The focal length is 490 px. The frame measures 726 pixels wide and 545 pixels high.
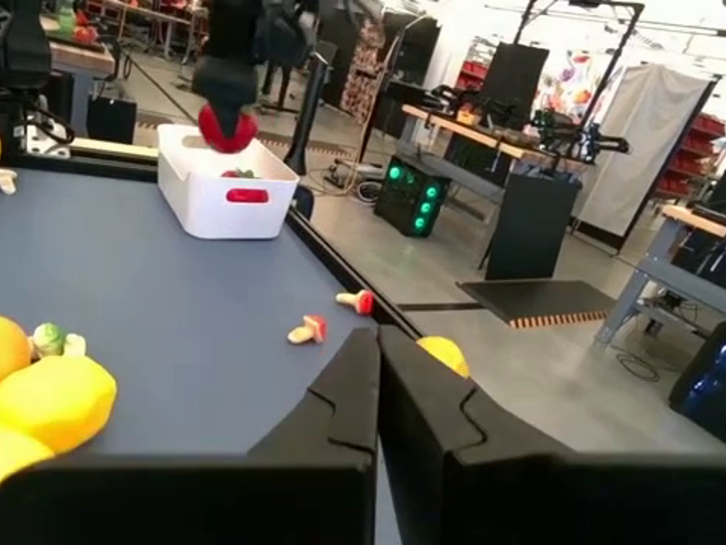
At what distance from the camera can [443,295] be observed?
9.766 ft

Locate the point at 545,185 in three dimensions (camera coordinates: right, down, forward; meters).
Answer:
(1.256, -0.605, 3.544)

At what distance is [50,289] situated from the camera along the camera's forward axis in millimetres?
389

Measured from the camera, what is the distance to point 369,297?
517 mm

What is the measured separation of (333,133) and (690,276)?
12.202 ft

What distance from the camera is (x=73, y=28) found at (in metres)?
1.833

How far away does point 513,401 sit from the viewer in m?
2.175

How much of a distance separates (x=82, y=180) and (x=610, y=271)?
185.78 inches

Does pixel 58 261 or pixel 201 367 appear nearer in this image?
pixel 201 367

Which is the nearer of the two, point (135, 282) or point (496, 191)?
point (135, 282)

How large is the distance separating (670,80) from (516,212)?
2.391 meters

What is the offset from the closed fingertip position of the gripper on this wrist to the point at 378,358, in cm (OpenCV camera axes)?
(0.2, -0.3, -2.0)

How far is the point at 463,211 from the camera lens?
15.898 feet

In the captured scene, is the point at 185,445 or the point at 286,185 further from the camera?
the point at 286,185

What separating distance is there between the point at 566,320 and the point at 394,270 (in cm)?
112.5

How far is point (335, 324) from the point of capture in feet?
1.594

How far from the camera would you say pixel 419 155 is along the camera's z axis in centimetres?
394.2

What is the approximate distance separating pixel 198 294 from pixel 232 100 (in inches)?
7.67

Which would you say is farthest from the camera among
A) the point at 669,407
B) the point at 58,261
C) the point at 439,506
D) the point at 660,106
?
the point at 660,106

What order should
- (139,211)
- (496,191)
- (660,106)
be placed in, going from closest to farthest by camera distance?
(139,211) < (496,191) < (660,106)

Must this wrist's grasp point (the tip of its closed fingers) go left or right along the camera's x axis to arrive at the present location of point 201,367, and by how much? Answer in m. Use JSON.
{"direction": "left", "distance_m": 0.124}

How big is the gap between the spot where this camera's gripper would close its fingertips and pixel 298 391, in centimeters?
28.3

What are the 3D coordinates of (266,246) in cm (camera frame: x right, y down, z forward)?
(-12.1, -3.3, 60.6)

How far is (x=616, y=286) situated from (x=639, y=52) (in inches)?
98.63

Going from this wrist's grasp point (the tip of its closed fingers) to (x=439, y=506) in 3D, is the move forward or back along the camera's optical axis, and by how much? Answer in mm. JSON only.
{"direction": "back", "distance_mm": 44}

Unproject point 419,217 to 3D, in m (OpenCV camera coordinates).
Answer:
(0.419, -0.418, 3.780)

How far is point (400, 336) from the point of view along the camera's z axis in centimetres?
10.1
